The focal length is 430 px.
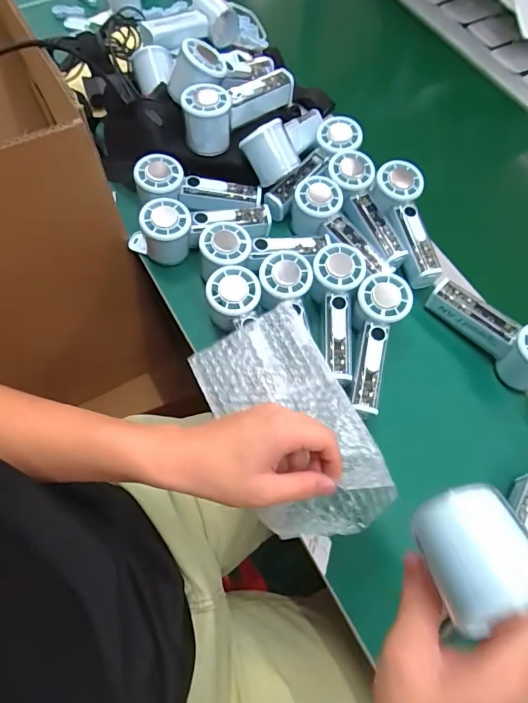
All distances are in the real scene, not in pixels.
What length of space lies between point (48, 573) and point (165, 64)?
64.0cm

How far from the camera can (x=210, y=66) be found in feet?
1.667

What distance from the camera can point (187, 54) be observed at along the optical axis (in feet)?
1.624

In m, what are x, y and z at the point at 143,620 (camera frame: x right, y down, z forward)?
(-0.101, 0.227, 0.360)

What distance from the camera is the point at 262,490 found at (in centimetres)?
31.3

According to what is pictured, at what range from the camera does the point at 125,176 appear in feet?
1.748

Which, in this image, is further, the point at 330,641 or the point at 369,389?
the point at 330,641

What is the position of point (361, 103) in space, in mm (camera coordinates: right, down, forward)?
(236, -601, 1034)

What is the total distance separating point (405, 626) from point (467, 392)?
345 mm

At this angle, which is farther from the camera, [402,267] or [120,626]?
[402,267]

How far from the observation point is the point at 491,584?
208 millimetres

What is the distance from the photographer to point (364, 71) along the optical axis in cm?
102.3

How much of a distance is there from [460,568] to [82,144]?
435 millimetres

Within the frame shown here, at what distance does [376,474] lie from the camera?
1.109ft

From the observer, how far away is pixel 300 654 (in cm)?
47.6

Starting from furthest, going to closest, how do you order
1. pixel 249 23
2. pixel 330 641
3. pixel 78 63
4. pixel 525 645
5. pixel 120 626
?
pixel 249 23, pixel 78 63, pixel 330 641, pixel 120 626, pixel 525 645

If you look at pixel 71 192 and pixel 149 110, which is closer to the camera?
pixel 71 192

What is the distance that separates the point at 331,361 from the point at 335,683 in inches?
13.51

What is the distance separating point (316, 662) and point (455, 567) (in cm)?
34.4

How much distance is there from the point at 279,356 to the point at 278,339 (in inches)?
0.69

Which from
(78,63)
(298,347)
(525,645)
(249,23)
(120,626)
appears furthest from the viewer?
(249,23)

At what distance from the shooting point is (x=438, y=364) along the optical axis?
53.6 centimetres

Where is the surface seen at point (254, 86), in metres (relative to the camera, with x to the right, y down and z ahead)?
(-0.011, -0.327, 0.525)
